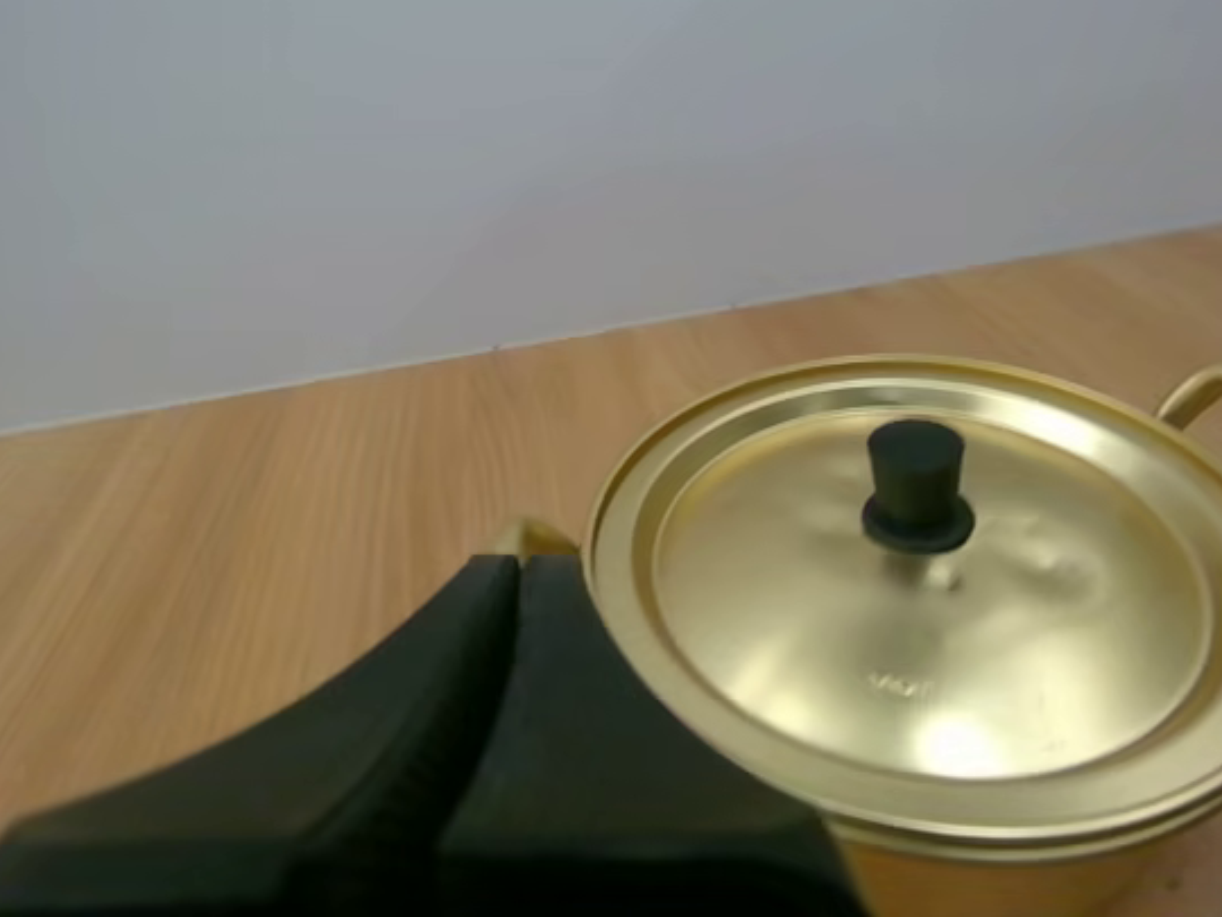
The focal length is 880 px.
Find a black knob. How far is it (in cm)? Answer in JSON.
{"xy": [917, 515], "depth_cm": 20.8}
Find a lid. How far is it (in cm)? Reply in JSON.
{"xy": [999, 616], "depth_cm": 19.4}
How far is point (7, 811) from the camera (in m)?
0.270
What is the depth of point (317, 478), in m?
0.407
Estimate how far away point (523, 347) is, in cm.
49.6
